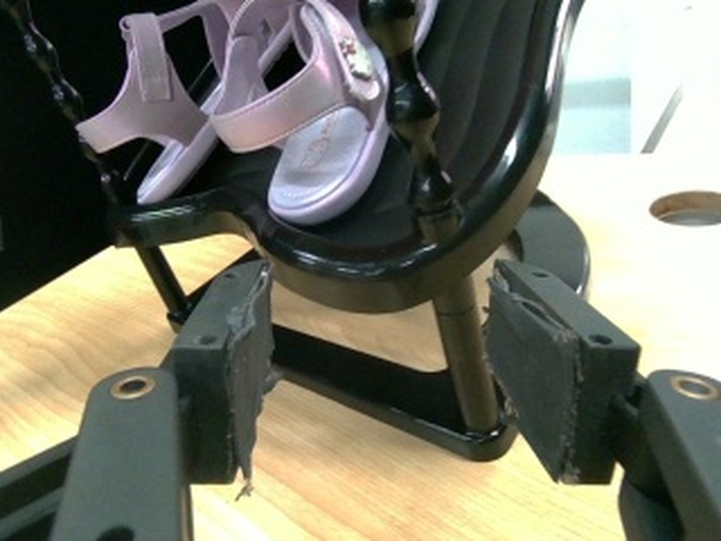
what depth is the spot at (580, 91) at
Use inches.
Roughly 60.1 inches.
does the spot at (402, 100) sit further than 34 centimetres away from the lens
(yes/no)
No.
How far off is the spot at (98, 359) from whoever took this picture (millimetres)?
Roughly 362 millimetres.
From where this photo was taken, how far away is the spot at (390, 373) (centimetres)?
Roughly 25.1 centimetres.
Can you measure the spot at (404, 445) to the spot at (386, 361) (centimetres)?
Roughly 4.7 centimetres.
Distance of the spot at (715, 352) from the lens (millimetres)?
Roughly 225 millimetres.
